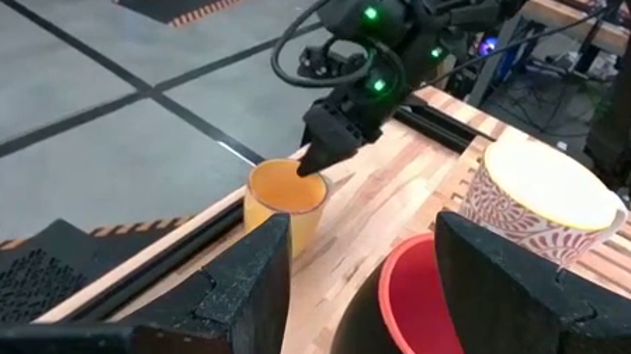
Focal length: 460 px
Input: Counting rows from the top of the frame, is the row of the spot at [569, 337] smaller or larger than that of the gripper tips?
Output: Larger
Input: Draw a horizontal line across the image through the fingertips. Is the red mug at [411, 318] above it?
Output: No
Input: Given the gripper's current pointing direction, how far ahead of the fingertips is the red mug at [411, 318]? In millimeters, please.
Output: Around 103 millimeters
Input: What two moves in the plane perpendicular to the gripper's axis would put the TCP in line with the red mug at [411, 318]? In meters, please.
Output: 0.037 meters right and 0.111 meters down
